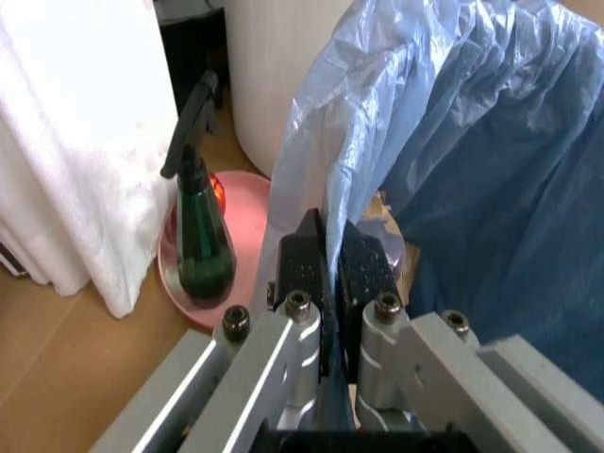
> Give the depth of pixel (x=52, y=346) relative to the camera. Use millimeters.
395 mm.
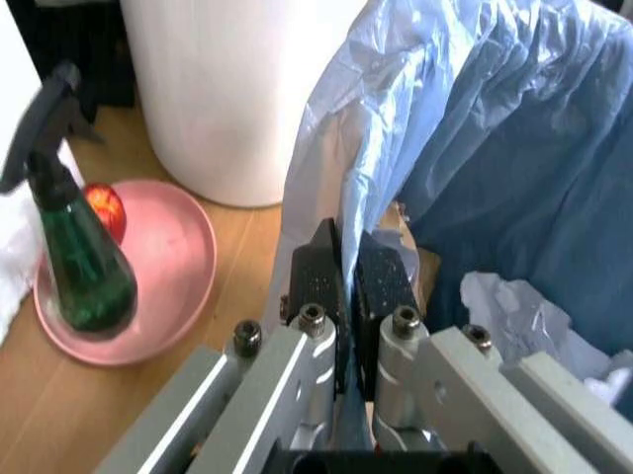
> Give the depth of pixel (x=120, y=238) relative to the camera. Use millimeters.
423 mm.
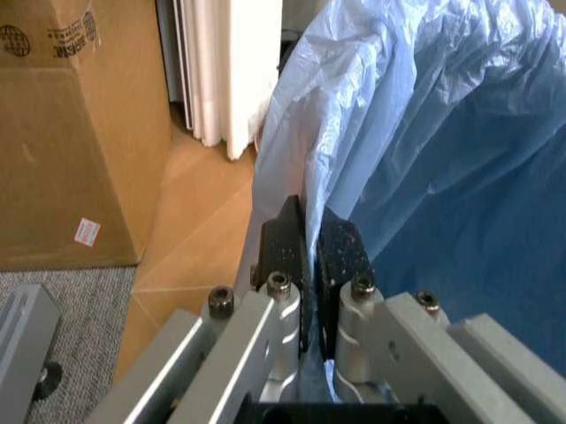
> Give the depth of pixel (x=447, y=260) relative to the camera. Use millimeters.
258 mm.
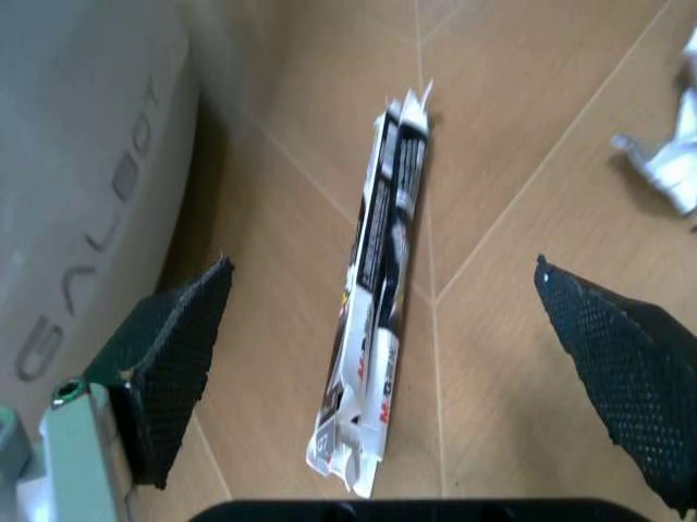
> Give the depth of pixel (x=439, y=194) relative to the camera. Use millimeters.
270 mm.
